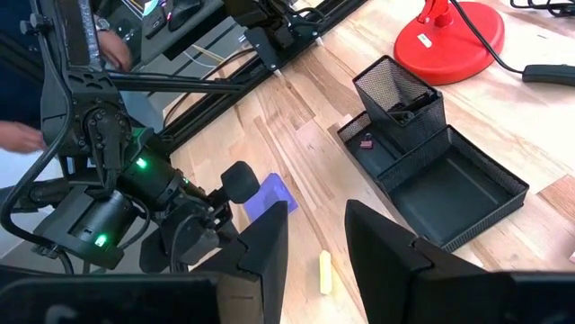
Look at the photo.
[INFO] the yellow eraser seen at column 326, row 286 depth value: 35 centimetres
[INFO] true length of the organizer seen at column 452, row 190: 21 centimetres
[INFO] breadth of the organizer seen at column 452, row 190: 11 centimetres
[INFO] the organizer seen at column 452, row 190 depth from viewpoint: 34 centimetres
